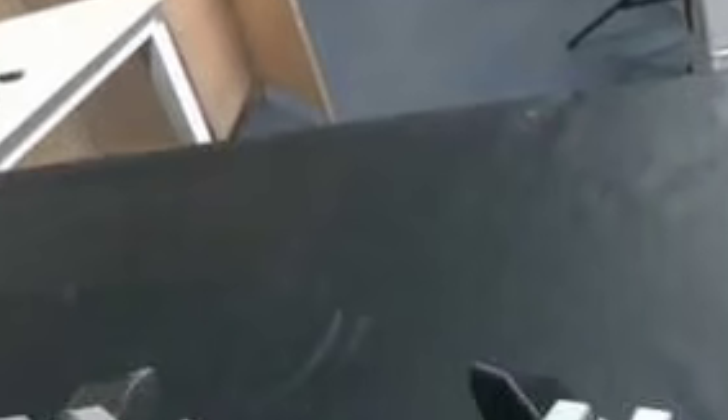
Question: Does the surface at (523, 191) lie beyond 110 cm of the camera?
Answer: No

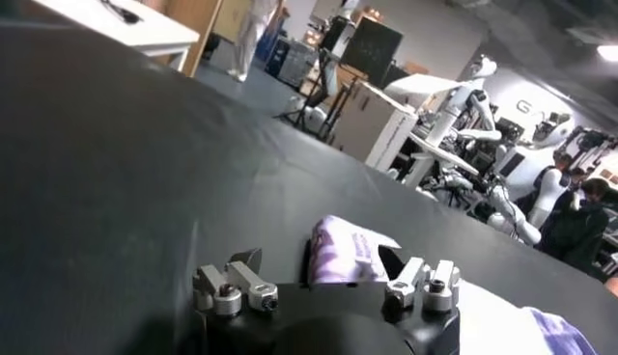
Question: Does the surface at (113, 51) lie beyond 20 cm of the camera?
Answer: Yes

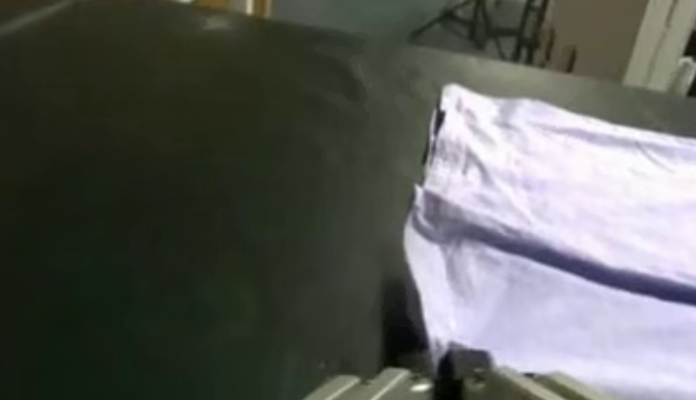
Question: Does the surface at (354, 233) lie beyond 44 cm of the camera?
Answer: No

